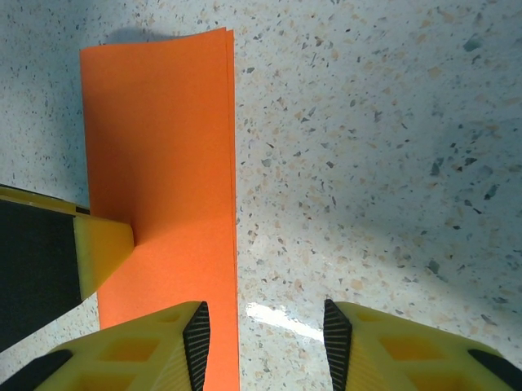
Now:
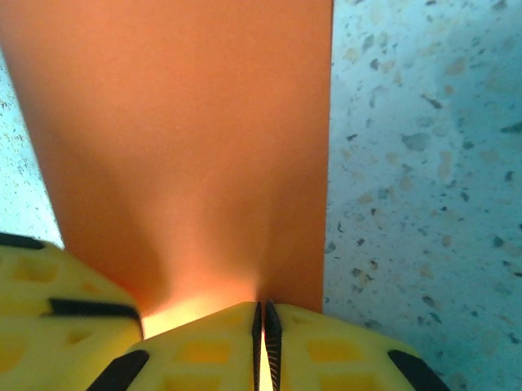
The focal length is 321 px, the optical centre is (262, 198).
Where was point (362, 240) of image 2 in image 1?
[251, 214]
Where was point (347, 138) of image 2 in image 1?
[241, 163]
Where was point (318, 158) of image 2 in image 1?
[229, 174]
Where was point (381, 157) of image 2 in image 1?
[254, 171]
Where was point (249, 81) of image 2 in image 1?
[198, 138]
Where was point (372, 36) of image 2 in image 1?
[247, 119]
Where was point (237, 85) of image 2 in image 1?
[192, 140]
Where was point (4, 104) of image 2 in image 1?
[47, 157]
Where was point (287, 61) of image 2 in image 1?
[214, 129]
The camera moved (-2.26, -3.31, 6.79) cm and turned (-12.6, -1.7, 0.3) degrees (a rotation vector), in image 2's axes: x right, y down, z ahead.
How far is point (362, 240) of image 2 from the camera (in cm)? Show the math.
Same point in image 1: (251, 214)
Lens distortion: small
Without the rotation = (251, 214) rotated by (12.6, 1.7, -0.3) degrees = (260, 143)
Shift in x = 260 - 362 = -102 px
Pixels from centre = 260 - 262 = -2 px
Depth = (focal length * move right - pixels from centre * move ahead) / shift = (321 * (-2.26) - (-2) * 6.79) / (-102) = (-725.46 - (-13.58)) / (-102) = -711.88 / (-102) = 7.0 cm
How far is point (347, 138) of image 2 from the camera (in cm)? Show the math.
Same point in image 1: (241, 163)
Lens distortion: small
Without the rotation = (241, 163) rotated by (12.6, 1.7, -0.3) degrees = (249, 89)
Shift in x = 249 - 347 = -98 px
Pixels from centre = 249 - 262 = -13 px
Depth = (focal length * move right - pixels from centre * move ahead) / shift = (321 * (-2.26) - (-13) * 6.79) / (-98) = (-725.46 - (-88.27)) / (-98) = -637.19 / (-98) = 6.5 cm
